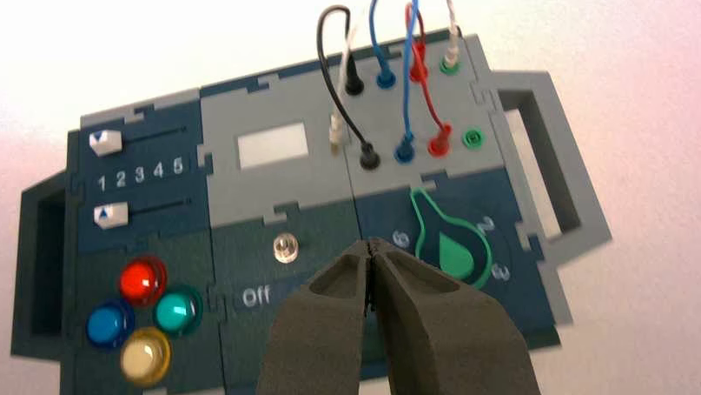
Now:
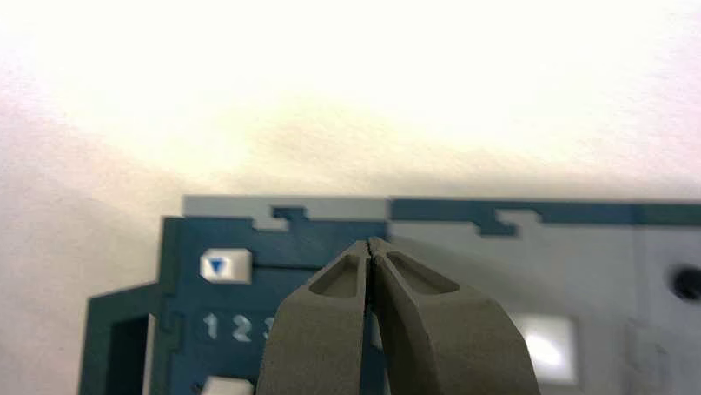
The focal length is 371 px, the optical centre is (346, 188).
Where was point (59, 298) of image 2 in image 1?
[6, 256]
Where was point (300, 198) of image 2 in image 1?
[150, 100]
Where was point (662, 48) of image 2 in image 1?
[390, 4]
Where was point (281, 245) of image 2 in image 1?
[141, 127]
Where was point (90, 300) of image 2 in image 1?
[23, 193]
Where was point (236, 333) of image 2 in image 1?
[118, 183]
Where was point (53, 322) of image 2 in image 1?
[2, 275]
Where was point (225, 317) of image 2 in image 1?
[110, 175]
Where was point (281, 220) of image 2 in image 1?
[140, 114]
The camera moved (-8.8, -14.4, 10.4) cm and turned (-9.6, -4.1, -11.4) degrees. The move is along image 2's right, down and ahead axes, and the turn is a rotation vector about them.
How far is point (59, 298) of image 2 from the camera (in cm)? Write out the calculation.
In image 1: (6, 256)
Lens distortion: small
Corrected for the turn = (6, 256) rotated by (9.6, 4.1, 11.4) degrees = (52, 130)
Disparity in y = 130 - 298 = -168 px
Pixels from centre = 130 - 188 = -58 px
Depth = (focal length * move down - pixels from centre * move ahead) / disparity = (371 * (-14.4) - (-58) * 10.4) / (-168) = (-5342.4 - (-603.2)) / (-168) = -4739.2 / (-168) = 28.2 cm
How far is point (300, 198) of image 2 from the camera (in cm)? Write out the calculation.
In image 1: (150, 100)
Lens distortion: small
Corrected for the turn = (150, 100) rotated by (9.6, 4.1, 11.4) degrees = (199, -1)
Disparity in y = -1 - 198 = -199 px
Pixels from centre = -1 - 188 = -189 px
Depth = (focal length * move down - pixels from centre * move ahead) / disparity = (371 * (-14.4) - (-189) * 10.4) / (-199) = (-5342.4 - (-1965.6)) / (-199) = -3376.8 / (-199) = 17.0 cm
